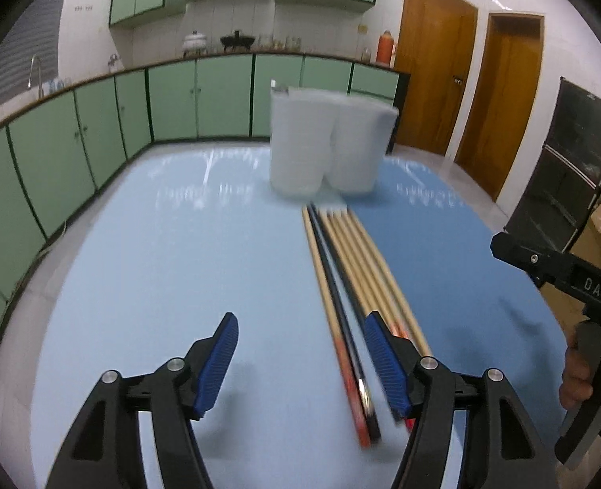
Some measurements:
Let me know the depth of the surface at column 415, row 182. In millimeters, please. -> Depth: 381 mm.
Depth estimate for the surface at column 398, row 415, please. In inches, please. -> Estimated at 4.7 in.
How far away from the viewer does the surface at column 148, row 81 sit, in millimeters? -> About 1399 mm.
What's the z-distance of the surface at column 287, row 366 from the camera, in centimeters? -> 14.5 cm.
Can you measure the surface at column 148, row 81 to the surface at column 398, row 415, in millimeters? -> Best guess: 2377 mm.
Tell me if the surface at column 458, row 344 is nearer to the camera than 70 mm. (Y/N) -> N
